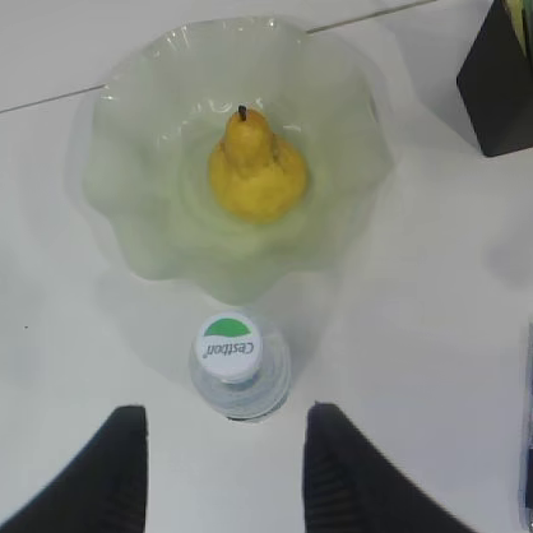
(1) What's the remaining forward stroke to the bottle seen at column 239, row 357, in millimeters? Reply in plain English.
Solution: Along the tool axis, the bottle seen at column 239, row 357 sits beyond the tool tip by 157 mm.
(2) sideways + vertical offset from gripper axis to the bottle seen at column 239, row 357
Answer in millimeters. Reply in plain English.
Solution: The alignment correction needed for the bottle seen at column 239, row 357 in the gripper frame is 9 mm right and 62 mm down.
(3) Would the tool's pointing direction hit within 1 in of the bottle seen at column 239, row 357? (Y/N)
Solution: N
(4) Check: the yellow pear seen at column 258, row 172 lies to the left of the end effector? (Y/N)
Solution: N
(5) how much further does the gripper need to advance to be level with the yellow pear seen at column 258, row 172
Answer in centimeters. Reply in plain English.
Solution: In the gripper's forward direction, the gap from the tips to the yellow pear seen at column 258, row 172 measures 32.9 cm.
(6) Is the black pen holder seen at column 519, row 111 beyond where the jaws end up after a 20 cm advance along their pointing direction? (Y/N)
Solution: Y
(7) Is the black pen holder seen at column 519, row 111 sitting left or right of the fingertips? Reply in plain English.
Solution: The black pen holder seen at column 519, row 111 is positioned to the gripper's right.
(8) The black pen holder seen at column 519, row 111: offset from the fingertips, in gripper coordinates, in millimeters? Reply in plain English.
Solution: The hand-frame displacement from the fingertips to the black pen holder seen at column 519, row 111 is 199 mm right, 30 mm up and 332 mm forward.
